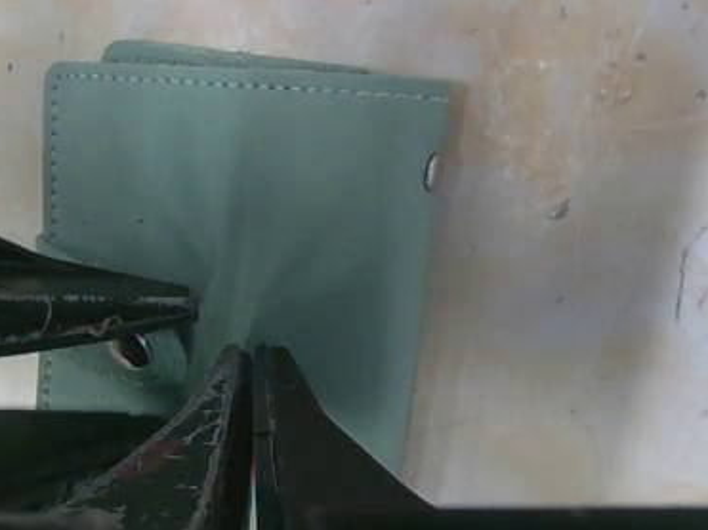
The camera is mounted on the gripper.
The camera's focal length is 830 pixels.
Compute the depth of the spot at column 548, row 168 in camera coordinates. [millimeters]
142 mm.

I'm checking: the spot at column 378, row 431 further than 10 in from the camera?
No.

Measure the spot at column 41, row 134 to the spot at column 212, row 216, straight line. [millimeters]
54 mm.

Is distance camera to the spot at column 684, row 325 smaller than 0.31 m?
Yes.

